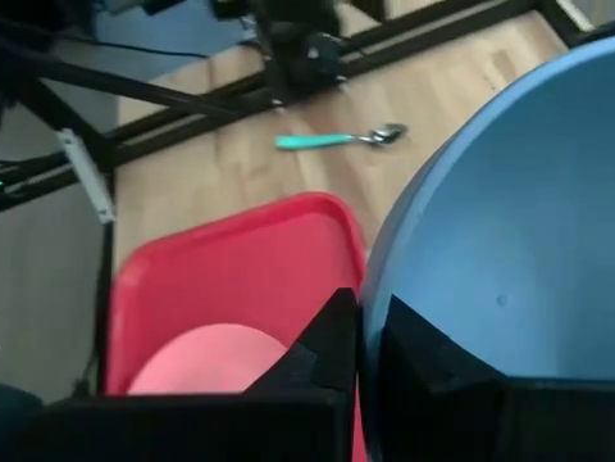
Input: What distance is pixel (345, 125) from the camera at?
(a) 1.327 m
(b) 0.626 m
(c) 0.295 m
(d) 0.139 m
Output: (b) 0.626 m
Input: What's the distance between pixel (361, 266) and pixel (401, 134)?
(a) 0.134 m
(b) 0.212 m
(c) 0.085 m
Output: (b) 0.212 m
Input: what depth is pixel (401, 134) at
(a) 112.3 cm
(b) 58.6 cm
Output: (b) 58.6 cm
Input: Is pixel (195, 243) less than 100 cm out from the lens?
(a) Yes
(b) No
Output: (a) Yes
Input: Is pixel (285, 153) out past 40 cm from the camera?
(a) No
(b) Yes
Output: (b) Yes
